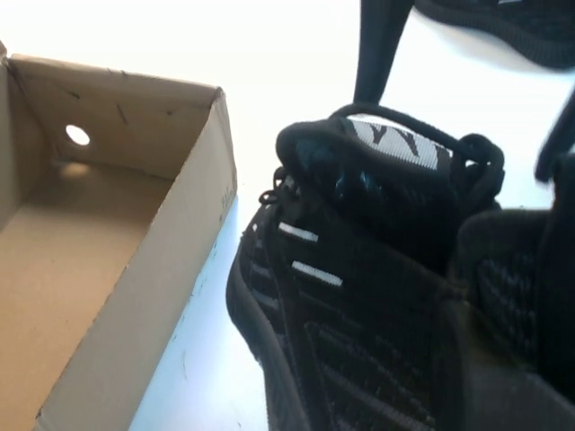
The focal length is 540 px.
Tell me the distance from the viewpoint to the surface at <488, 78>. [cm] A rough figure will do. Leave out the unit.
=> 63
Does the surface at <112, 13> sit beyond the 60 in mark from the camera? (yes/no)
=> no
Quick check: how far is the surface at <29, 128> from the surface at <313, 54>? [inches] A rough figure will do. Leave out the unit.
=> 14
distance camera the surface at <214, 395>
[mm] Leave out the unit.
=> 424
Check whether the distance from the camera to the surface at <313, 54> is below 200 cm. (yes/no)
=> yes
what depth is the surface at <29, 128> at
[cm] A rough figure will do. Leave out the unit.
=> 53
